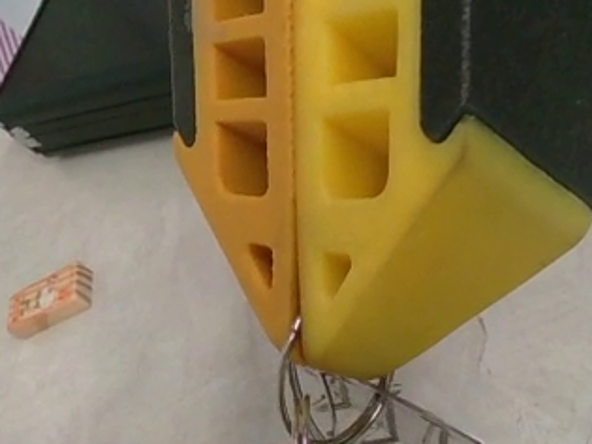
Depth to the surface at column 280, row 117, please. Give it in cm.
9.3 centimetres
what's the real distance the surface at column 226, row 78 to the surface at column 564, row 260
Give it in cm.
25.5 centimetres
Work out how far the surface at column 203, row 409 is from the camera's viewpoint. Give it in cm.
38.2 centimetres
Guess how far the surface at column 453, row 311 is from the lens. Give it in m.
0.095 metres
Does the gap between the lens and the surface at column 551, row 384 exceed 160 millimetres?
yes
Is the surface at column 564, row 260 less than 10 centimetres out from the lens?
no
